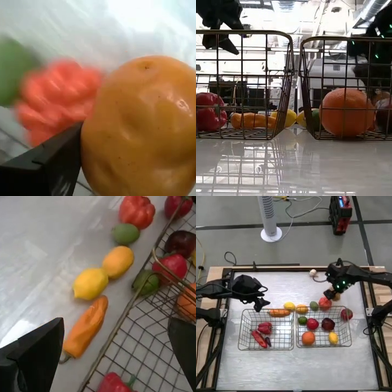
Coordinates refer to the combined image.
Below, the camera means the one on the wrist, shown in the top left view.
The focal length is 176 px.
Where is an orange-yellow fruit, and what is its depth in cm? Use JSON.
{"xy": [146, 125], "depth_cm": 7.0}
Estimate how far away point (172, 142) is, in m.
0.07
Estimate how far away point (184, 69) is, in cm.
8.1
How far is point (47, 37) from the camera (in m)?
0.18
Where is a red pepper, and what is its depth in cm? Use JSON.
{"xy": [53, 103], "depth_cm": 13.5}
